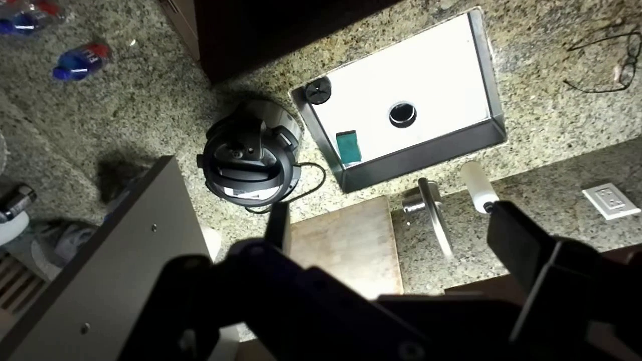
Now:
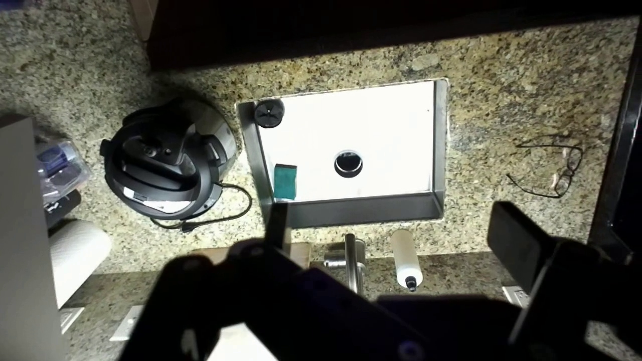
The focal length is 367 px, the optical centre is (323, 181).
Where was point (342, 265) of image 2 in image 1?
[421, 208]
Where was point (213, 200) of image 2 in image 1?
[296, 180]
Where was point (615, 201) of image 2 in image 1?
out of view
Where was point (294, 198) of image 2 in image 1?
[360, 160]
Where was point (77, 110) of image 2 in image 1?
[164, 136]
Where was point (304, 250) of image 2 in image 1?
[382, 203]
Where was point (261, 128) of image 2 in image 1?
[314, 106]
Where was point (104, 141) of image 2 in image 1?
[199, 156]
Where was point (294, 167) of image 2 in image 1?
[353, 132]
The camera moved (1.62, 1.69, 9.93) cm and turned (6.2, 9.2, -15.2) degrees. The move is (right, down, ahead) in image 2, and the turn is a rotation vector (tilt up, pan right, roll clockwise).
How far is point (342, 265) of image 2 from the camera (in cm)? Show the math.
In image 1: (421, 208)
Lens distortion: small
With the camera's turn undone = (421, 208) rotated by (-6.2, -9.2, 15.2) degrees = (346, 264)
Disparity in x = 346 - 342 = 4 px, too small to triangulate
Depth ~ 104.5 cm
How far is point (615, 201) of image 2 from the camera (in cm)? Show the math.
In image 1: out of view, so can't triangulate
Depth ~ 95.8 cm
